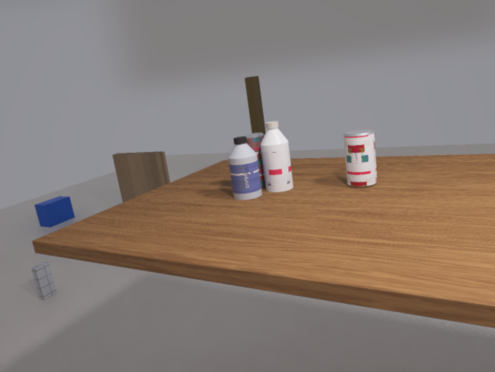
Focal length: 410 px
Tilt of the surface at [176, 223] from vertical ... 90 deg
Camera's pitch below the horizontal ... 14 deg
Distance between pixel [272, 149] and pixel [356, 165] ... 19.3 centimeters
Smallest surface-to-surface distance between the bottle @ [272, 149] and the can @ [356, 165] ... 13.0 centimeters
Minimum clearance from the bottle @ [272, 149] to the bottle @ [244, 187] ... 1.7 centimeters
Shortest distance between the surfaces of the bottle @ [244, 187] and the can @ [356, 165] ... 20.0 centimeters
